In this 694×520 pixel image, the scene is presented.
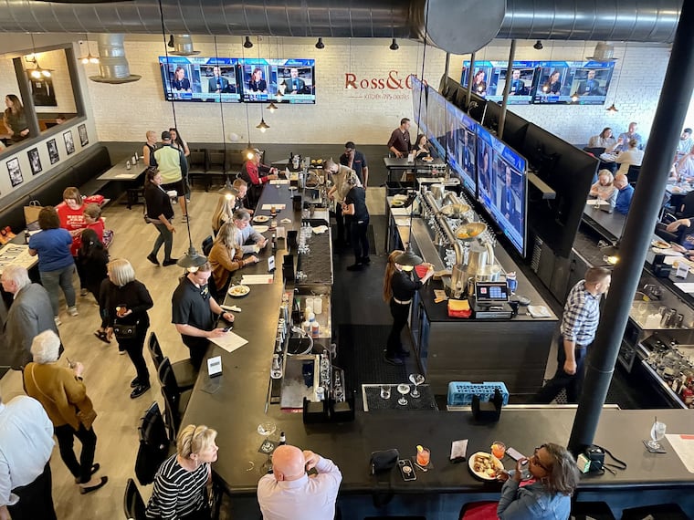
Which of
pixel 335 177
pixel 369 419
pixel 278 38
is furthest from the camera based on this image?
pixel 278 38

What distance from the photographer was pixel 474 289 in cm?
536

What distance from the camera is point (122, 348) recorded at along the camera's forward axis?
5.14 meters

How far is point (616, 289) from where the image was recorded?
274cm

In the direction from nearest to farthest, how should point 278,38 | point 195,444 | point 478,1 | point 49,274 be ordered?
1. point 195,444
2. point 478,1
3. point 49,274
4. point 278,38

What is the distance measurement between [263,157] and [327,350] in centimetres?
802

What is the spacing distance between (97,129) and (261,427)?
34.9ft

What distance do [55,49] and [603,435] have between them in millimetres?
11284

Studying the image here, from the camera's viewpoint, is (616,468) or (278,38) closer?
(616,468)

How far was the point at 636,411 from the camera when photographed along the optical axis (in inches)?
150

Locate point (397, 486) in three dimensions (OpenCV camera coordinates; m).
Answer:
(0.32, 1.44, 3.25)

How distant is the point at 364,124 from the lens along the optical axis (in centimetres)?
1205

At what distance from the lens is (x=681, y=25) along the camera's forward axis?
233 cm

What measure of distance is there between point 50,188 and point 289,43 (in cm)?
571

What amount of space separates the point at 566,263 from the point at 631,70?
7.40 metres

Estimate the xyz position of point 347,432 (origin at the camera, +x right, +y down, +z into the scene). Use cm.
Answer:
(0, 122, 362)

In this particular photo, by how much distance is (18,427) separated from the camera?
3.30m

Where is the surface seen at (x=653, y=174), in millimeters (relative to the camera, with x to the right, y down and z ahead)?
(1478, -412, 2480)

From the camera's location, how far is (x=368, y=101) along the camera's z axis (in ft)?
38.9

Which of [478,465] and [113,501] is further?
[113,501]

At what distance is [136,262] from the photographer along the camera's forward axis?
328 inches

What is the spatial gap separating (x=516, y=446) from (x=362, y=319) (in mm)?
3618

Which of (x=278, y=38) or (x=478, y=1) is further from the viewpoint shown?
(x=278, y=38)
